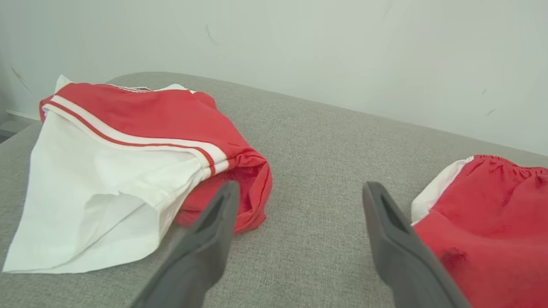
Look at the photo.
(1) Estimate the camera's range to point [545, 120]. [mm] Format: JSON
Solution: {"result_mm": 561}
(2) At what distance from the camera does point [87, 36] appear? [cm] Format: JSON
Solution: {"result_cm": 64.8}
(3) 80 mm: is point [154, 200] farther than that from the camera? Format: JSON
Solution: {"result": true}
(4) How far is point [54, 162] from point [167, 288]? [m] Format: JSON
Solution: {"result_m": 0.191}
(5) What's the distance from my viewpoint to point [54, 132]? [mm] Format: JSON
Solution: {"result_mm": 224}
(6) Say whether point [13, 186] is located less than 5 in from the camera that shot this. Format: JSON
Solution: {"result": false}
